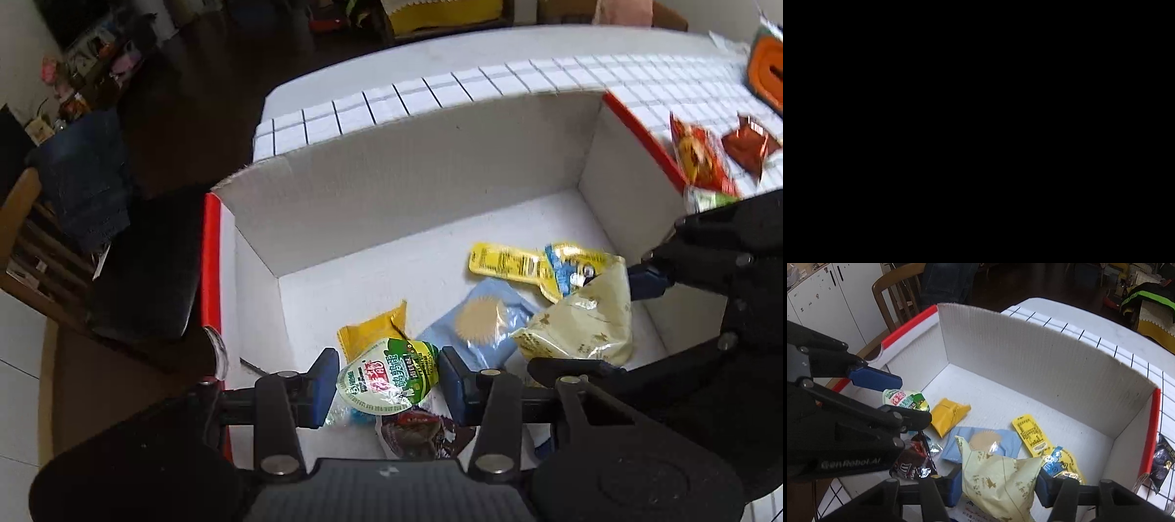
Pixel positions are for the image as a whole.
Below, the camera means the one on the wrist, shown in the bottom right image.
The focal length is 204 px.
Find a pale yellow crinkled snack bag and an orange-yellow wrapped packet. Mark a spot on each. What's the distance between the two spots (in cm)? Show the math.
Pale yellow crinkled snack bag: at (998, 486), depth: about 12.0 cm
Orange-yellow wrapped packet: at (948, 415), depth: about 23.1 cm
Gap in the image plane: about 7.5 cm
Depth gap = 23.1 - 12.0 = 11.1 cm
Total distance = sqrt(gap in the image plane^2 + depth gap^2) = sqrt(7.5^2 + 11.1^2) = 13.4 cm
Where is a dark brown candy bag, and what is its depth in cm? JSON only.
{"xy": [914, 460], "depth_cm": 19.9}
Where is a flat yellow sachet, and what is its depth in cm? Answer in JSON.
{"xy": [1030, 434], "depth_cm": 22.9}
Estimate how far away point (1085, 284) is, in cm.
224.1
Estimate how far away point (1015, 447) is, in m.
0.21
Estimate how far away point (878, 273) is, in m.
1.12
